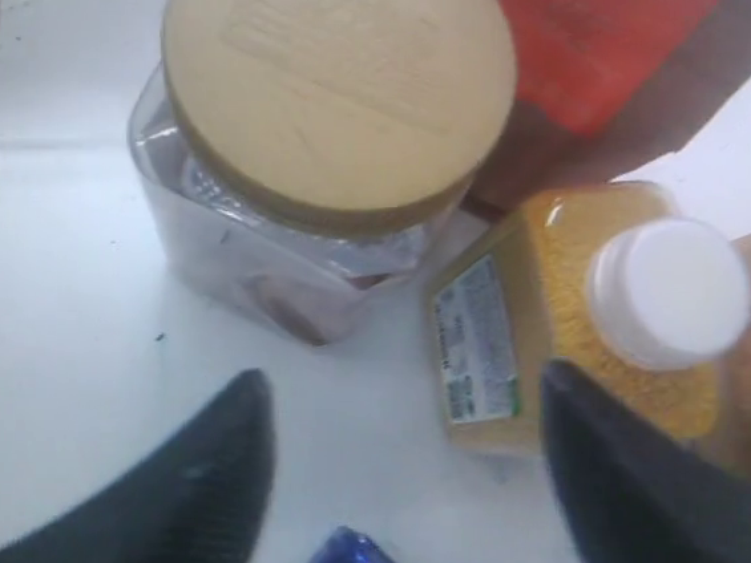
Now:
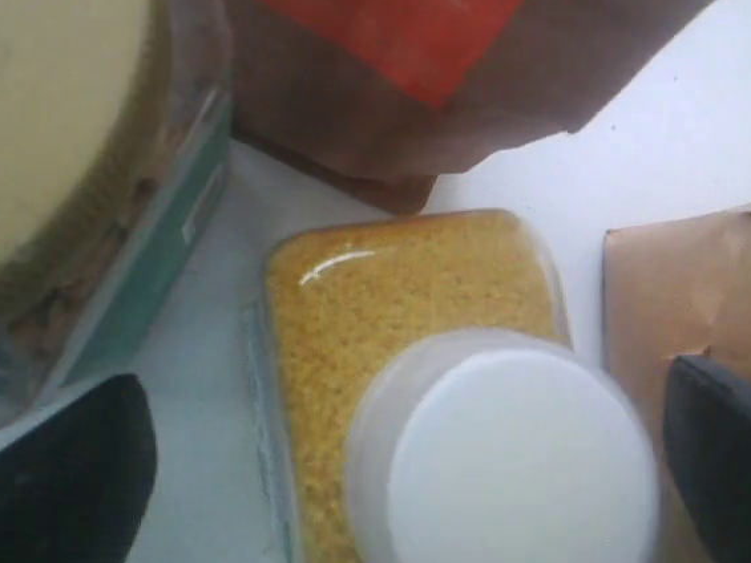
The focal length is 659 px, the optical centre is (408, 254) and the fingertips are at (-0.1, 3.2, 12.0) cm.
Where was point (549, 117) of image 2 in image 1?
[660, 143]
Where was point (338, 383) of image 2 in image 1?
[570, 264]
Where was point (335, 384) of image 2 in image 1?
[569, 264]
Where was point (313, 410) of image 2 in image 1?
[558, 277]
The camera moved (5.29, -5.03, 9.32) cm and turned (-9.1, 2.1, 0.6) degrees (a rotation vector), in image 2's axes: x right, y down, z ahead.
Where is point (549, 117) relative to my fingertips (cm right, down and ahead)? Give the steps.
Match in image 1: (660, 143)
Lens distortion: small
With the camera's turn undone = (660, 143) rotated by (9.1, -2.1, -0.6) degrees = (641, 31)
Shift in x = 641 - 549 = 92 px
Pixels from centre = 641 - 408 = 233 px
Depth = (focal length × move right - pixels from centre × move ahead) / shift = (659 × 5.29 - 233 × 9.32) / 92 = (3486.11 - 2171.56) / 92 = 1314.55 / 92 = 14.3 cm
Right of the camera = (x - centre x) × depth / focal length = (549 - 408) × 14.3 / 659 = 3.1 cm
Down from the camera = (y - centre y) × depth / focal length = (117 - 254) × 14.3 / 659 = -3.0 cm
Offset = (right, down, depth) - fingertips = (3.1, -3.0, 14.3) - (-0.1, 3.2, 12.0) = (3.2, -6.2, 2.3) cm
Would closing now pinch that exact spot? no
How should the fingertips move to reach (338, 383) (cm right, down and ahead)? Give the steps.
Match in image 1: (570, 264)
Lens distortion: small
With the camera's turn undone = (570, 264) rotated by (9.1, -2.1, -0.6) degrees = (546, 157)
Shift in y = 157 - 383 = -226 px
Pixels from centre = 157 - 254 = -97 px
Depth = (focal length × move down - pixels from centre × move ahead) / shift = (659 × (-5.03) - (-97) × 9.32) / (-226) = (-3314.77 - (-904.04)) / (-226) = -2410.73 / (-226) = 10.7 cm
Right of the camera = (x - centre x) × depth / focal length = (338 - 408) × 10.7 / 659 = -1.1 cm
Down from the camera = (y - centre y) × depth / focal length = (383 - 254) × 10.7 / 659 = 2.1 cm
Offset = (right, down, depth) - fingertips = (-1.1, 2.1, 10.7) - (-0.1, 3.2, 12.0) = (-1.0, -1.1, -1.3) cm
Would closing now pinch that exact spot? maybe
